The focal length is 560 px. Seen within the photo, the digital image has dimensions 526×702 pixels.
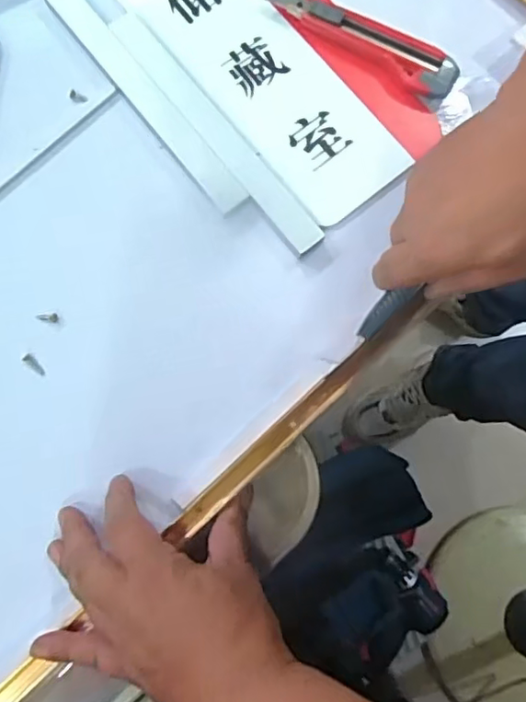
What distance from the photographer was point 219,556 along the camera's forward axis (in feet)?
1.212

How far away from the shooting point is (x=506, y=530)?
1195 mm

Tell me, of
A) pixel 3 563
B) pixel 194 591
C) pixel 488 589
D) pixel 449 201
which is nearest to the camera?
pixel 449 201

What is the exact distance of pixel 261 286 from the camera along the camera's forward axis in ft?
1.398

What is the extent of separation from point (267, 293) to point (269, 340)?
0.117 ft

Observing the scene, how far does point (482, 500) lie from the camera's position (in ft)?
3.932

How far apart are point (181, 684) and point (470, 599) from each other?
99.1 centimetres

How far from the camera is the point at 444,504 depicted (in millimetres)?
1181

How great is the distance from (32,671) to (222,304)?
0.885 feet

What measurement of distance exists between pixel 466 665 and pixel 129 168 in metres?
1.141

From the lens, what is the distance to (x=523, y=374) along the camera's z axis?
32.54 inches

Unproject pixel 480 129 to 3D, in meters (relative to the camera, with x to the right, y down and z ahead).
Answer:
(0.118, -0.122, 0.298)

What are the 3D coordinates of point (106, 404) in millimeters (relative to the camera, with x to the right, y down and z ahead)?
(-115, 37, 413)

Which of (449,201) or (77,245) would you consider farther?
(77,245)

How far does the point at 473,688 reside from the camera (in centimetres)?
114.7

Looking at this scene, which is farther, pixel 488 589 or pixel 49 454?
pixel 488 589

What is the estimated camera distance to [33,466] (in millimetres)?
407

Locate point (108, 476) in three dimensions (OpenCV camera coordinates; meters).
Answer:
(-0.109, 0.086, 0.406)

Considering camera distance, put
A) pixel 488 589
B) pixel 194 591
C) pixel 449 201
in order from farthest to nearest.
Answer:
1. pixel 488 589
2. pixel 194 591
3. pixel 449 201

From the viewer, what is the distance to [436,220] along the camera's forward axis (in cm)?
30.1

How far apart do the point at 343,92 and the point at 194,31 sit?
0.447 ft

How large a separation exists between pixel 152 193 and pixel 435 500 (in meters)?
0.964
